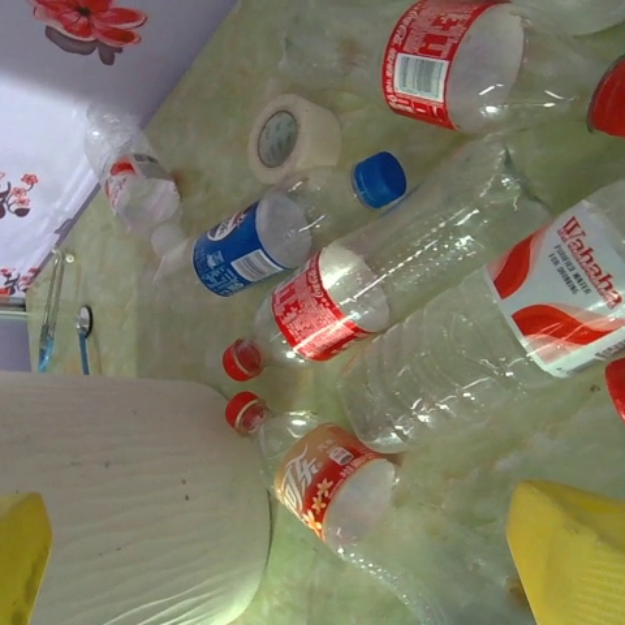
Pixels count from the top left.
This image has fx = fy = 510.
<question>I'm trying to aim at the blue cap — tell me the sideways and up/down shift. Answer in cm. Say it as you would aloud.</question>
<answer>six centimetres right; two centimetres up</answer>
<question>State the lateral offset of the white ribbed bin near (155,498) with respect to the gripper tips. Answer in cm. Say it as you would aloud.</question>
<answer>seven centimetres left</answer>
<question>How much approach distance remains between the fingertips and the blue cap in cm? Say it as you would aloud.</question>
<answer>twenty-four centimetres</answer>
